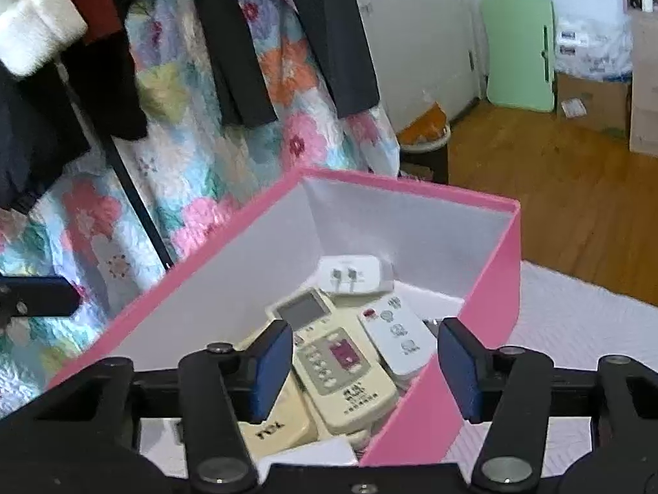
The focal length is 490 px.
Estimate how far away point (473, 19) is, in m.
2.287
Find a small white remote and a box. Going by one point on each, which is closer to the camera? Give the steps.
Small white remote: at (395, 330), depth ~ 36.1 cm
Box: at (596, 105), depth ~ 194.5 cm
Compare the depths: 36.1 < 194.5
Closer to the camera: small white remote
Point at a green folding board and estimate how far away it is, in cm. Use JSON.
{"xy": [518, 23], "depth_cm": 215.3}
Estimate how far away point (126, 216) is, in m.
0.848
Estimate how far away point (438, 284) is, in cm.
41.6
